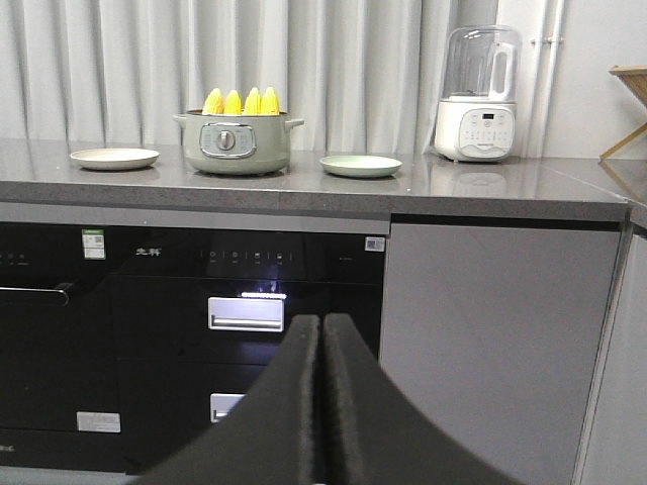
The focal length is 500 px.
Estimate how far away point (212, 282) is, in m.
1.074
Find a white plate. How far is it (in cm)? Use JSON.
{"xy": [356, 169], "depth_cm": 112.3}
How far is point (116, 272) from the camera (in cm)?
107.5
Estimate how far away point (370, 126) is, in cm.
159.8
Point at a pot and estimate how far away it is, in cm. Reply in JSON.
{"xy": [223, 143], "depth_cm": 106.3}
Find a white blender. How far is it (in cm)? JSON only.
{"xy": [477, 106], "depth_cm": 135.8}
